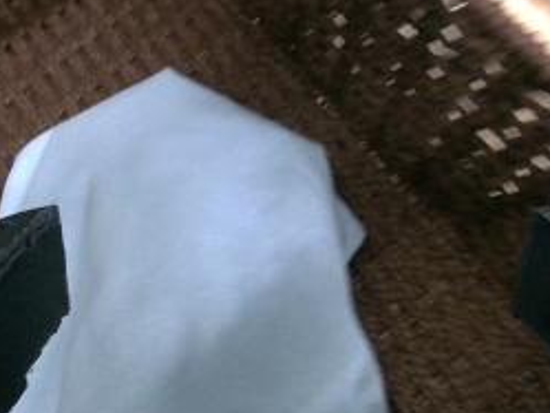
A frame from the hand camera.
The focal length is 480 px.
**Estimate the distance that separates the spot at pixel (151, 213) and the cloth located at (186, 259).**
About 28 millimeters

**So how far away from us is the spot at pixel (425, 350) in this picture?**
About 213 millimeters

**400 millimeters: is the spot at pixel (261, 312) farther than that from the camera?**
No

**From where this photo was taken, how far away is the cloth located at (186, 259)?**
About 199 millimeters

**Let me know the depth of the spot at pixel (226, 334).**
About 191 millimeters

